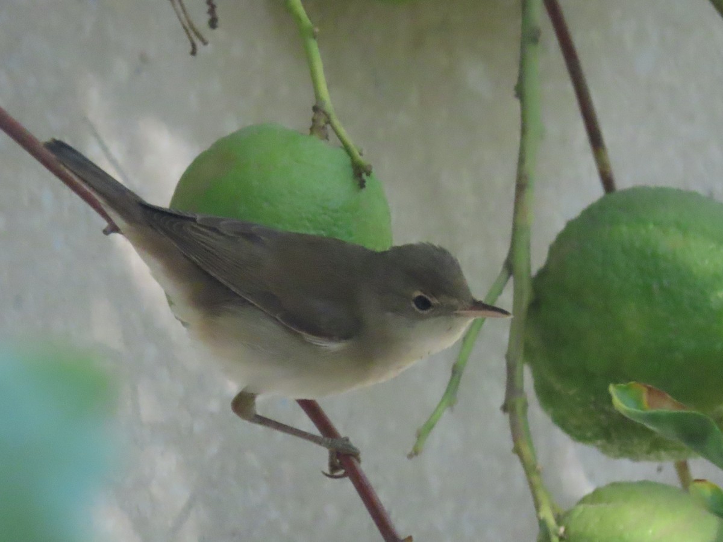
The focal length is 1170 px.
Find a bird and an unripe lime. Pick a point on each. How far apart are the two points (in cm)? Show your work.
Bird: pixel (290, 299), depth ≈ 32.3 cm
Unripe lime: pixel (285, 187), depth ≈ 29.6 cm
Offset in the image plane ≈ 2.9 cm
Depth offset = 32.3 - 29.6 = 2.7 cm
Total distance = sqrt(offset in the image plane^2 + depth offset^2) = sqrt(2.9^2 + 2.7^2) = 4.0 cm
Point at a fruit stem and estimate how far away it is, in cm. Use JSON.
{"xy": [460, 364], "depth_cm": 30.1}
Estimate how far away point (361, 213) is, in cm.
30.4
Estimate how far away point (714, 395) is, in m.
0.284
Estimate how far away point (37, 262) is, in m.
0.372
